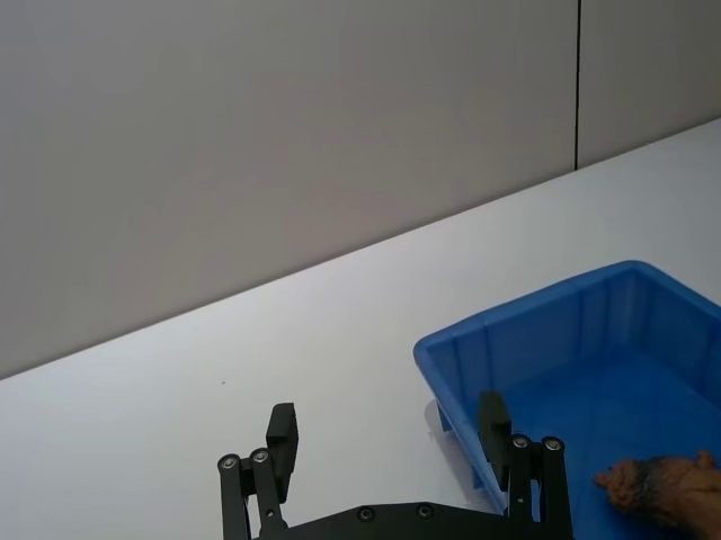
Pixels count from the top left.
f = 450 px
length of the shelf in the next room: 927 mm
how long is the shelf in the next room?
the shelf in the next room is 927 mm long.
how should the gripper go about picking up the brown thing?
come down from above with the fingers open, keep clear of the bin's walls, and close gently around its body.
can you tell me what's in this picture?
a black two-fingered gripper is over a white surface beside a blue plastic bin with a brownish, lumpy toy-like object in it, with a pale wall behind.
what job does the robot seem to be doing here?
it looks like a pick-and-place job, either taking something out of the bin or putting something into it.
Check whether the box at <542, 338> lies at a greater depth than the spot at pixel <540, 83>. True or false?
false
Report the point-to-point distance between the box at <542, 338> and the spot at pixel <683, 308>. I need it in inches.
~3.3 inches
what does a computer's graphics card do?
it does the calculations needed to draw images and video on the screen.
